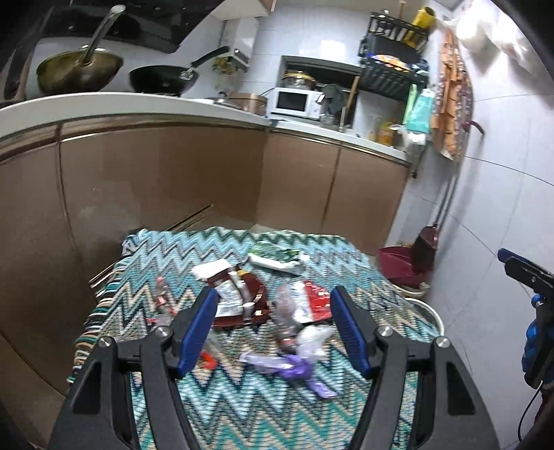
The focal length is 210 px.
Which one is deeper in the image, the spot at x=381, y=193 or the spot at x=217, y=96?
the spot at x=217, y=96
From this vantage point, how far off is the spot at x=342, y=77? A rough figure will do.
1507 millimeters
The spot at x=161, y=316 and the spot at x=434, y=316: which is further from the camera?
the spot at x=434, y=316
Give me the depth of the spot at x=229, y=113. A rough figure will do.
707 millimeters
I want to know how far the spot at x=315, y=179 is from the camera. A rough figure will do.
1259 millimeters
